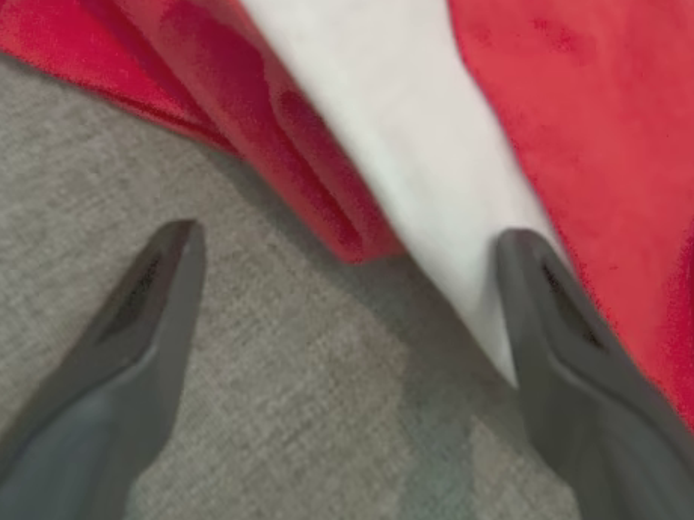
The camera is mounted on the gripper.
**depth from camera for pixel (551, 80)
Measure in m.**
0.103

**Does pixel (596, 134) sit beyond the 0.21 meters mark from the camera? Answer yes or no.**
No

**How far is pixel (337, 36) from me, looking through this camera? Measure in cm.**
9.0

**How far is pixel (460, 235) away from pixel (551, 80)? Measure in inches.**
1.0

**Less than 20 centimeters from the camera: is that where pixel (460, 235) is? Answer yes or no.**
Yes

